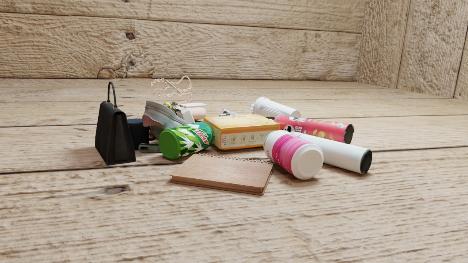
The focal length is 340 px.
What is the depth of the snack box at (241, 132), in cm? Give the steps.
Edges: (212, 133), (279, 129)
Actual span parallel to the image plane ~ 20.6 cm
Span in the image = sqrt((279 - 212)**2 + (133 - 129)**2) = 67 px
Depth = focal length * actual span / span in the image = 340 * 20.6 / 67 = 104.5 cm
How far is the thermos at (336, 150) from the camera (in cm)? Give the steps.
Edges: (290, 132), (372, 153)
Actual span parallel to the image plane ~ 22.6 cm
Span in the image = sqrt((372 - 290)**2 + (153 - 132)**2) = 85 px
Depth = focal length * actual span / span in the image = 340 * 22.6 / 85 = 90.4 cm
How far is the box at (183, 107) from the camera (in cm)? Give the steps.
Edges: (163, 77), (198, 121)
Actual span parallel to the image plane ~ 19.0 cm
Span in the image = sqrt((198 - 163)**2 + (121 - 77)**2) = 56 px
Depth = focal length * actual span / span in the image = 340 * 19.0 / 56 = 115.4 cm
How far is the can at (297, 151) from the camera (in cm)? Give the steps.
Edges: (264, 140), (321, 168)
Actual span parallel to the image plane ~ 15.8 cm
Span in the image = sqrt((321 - 264)**2 + (168 - 140)**2) = 64 px
Depth = focal length * actual span / span in the image = 340 * 15.8 / 64 = 83.9 cm
